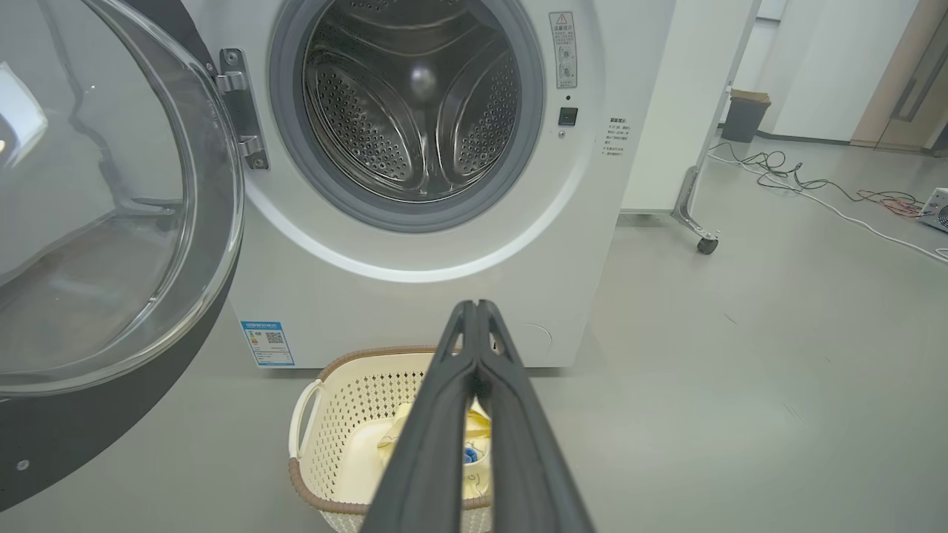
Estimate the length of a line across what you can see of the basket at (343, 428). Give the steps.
Real size ≈ 22.1 cm
Opposite edges: (311, 505), (377, 349)
Size in the image = √((377 − 311)² + (505 − 349)²) = 169 px
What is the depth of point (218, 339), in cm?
74.5
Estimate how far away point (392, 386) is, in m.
0.581
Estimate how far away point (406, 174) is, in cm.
53.0
